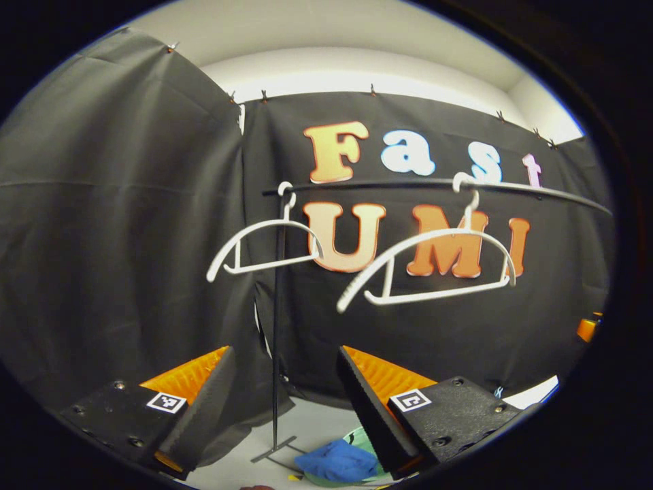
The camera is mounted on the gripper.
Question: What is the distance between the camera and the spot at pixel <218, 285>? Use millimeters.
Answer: 748mm

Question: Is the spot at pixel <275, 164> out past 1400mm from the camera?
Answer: No

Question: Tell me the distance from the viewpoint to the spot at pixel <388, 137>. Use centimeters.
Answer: 68.9cm

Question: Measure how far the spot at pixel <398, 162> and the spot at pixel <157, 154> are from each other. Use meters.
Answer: 0.806m

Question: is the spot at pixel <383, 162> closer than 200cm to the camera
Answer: Yes

